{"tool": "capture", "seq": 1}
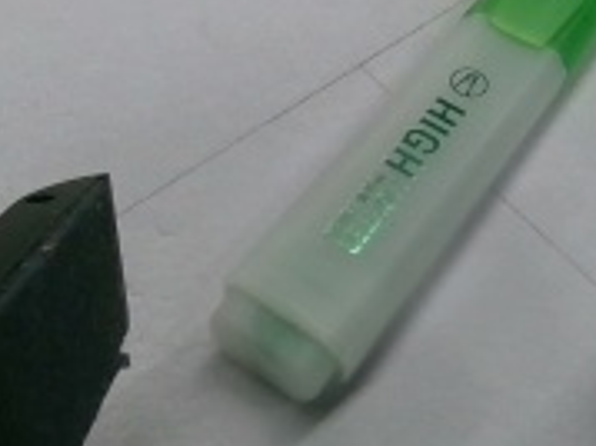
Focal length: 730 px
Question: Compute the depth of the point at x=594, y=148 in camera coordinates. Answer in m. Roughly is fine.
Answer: 0.14 m

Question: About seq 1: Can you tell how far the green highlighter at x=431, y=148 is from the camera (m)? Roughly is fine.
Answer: 0.13 m

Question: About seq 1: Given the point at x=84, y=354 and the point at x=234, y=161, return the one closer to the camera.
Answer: The point at x=84, y=354

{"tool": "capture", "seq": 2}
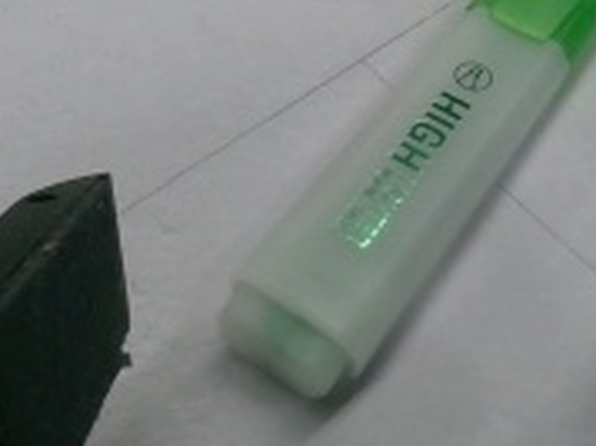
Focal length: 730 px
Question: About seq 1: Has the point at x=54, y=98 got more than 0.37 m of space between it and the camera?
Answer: No

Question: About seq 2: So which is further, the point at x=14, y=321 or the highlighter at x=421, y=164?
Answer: The highlighter at x=421, y=164

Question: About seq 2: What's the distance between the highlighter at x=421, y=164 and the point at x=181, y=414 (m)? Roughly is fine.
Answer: 0.06 m

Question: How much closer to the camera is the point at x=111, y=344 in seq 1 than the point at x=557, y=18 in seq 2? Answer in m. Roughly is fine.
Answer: 0.04 m

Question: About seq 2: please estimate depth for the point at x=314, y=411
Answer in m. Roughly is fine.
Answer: 0.12 m

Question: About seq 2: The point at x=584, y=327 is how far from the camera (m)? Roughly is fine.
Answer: 0.12 m

